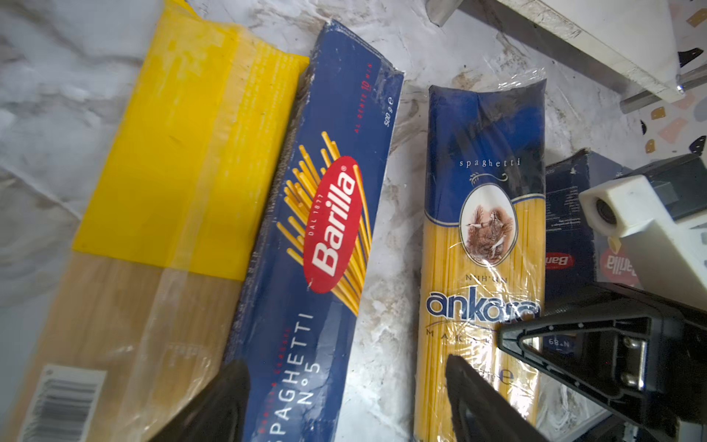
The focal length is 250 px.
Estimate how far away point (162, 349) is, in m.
0.12
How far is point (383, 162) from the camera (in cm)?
18.0
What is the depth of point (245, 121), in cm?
15.0
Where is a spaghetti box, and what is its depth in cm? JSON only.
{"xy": [580, 258], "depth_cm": 22.6}
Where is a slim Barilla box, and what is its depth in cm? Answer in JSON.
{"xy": [291, 338], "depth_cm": 14.0}
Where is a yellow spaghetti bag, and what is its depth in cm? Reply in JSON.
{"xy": [484, 198], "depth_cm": 19.1}
